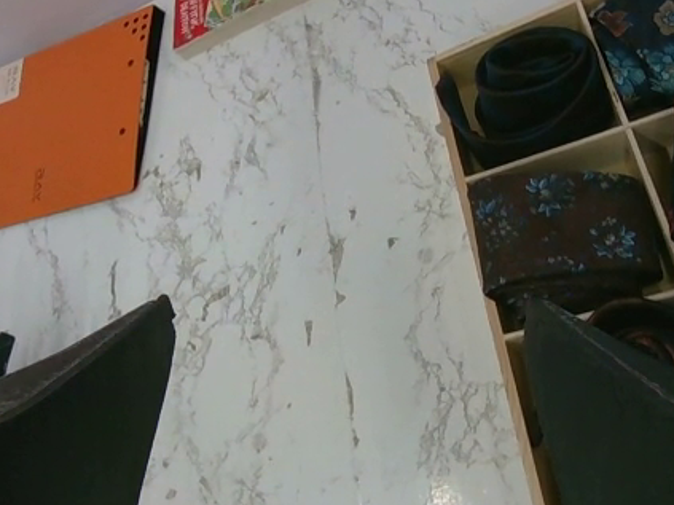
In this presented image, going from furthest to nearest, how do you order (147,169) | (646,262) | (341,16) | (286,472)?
(147,169) > (341,16) > (286,472) > (646,262)

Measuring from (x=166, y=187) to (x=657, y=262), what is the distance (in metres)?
0.459

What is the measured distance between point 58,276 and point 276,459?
0.340 metres

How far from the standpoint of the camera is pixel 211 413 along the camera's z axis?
523 mm

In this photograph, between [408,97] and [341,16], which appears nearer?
[408,97]

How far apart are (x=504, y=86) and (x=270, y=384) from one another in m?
0.288

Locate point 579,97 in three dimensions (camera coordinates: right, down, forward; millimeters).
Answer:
(152, -97, 382)

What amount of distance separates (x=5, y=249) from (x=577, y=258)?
0.644 m

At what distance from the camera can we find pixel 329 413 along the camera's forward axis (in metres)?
0.472

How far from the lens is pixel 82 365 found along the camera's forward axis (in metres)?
0.105

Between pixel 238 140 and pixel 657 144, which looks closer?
pixel 657 144

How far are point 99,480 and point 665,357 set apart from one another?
0.273 m

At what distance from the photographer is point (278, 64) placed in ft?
2.015

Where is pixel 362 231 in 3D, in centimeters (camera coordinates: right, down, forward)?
(2.1, -1.7, 50.7)

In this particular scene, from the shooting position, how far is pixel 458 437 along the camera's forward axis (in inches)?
16.59

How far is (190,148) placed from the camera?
0.635 metres

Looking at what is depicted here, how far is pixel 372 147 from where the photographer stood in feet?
1.736

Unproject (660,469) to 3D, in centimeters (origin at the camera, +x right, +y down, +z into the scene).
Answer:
(4.4, 2.9, 8.4)

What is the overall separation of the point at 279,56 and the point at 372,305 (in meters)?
0.284

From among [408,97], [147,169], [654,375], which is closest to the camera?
[654,375]

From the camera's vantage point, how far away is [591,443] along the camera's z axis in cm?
10.8

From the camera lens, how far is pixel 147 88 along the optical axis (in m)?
0.681

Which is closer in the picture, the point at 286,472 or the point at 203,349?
the point at 286,472
